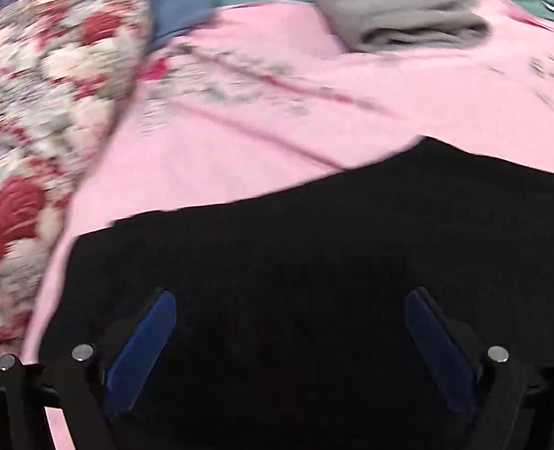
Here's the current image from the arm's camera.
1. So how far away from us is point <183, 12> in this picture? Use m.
0.399 meters
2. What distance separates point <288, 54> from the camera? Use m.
0.351 meters
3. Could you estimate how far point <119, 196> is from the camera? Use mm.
264 millimeters
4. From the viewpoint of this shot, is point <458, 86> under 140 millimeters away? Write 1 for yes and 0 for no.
0
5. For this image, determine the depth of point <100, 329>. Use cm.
15.6 centimeters
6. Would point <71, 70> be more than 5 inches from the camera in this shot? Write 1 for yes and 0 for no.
1
